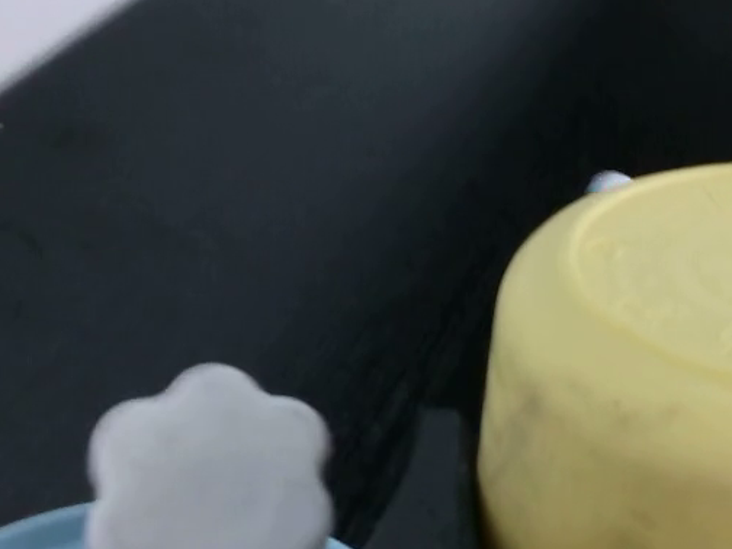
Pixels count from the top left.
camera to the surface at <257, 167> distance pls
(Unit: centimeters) 36.8 cm.
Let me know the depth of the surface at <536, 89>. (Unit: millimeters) 438 mm.
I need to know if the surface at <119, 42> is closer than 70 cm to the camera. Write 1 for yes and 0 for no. 1
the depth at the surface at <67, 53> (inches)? 14.9 in.
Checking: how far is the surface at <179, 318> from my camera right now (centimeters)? 31.0 cm.
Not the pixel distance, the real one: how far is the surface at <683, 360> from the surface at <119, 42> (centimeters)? 35.9 cm.
